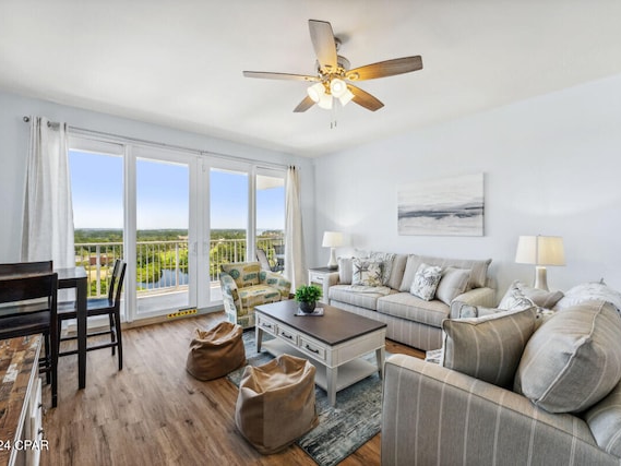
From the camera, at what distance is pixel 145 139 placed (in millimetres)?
3811

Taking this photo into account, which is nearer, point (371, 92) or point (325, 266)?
point (371, 92)

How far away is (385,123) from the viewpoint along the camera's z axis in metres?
3.71

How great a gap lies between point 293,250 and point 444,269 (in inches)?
103

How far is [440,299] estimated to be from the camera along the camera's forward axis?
10.0 ft

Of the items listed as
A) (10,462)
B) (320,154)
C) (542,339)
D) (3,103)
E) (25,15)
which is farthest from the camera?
(320,154)

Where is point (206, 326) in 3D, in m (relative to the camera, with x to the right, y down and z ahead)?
(-1.32, 1.20, 3.78)

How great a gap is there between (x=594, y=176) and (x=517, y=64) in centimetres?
128

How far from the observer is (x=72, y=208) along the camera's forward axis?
11.0ft

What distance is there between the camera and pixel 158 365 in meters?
2.72

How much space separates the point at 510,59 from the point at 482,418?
2538 mm

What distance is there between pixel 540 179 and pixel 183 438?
148 inches

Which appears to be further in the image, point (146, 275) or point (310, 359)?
point (146, 275)

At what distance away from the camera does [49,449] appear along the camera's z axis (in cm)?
169

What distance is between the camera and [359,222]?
4.79 metres

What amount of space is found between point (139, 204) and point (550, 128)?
477 cm

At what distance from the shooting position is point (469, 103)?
305 centimetres

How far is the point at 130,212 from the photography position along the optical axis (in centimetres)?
375

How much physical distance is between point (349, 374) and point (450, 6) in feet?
8.57

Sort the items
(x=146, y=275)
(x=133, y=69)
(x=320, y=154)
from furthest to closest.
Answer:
(x=320, y=154)
(x=146, y=275)
(x=133, y=69)

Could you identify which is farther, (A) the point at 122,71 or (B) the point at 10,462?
(A) the point at 122,71

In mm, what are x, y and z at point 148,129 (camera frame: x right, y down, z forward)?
(-2083, -1341, 3836)

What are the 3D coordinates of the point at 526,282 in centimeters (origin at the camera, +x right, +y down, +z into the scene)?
(227, 52, 299)
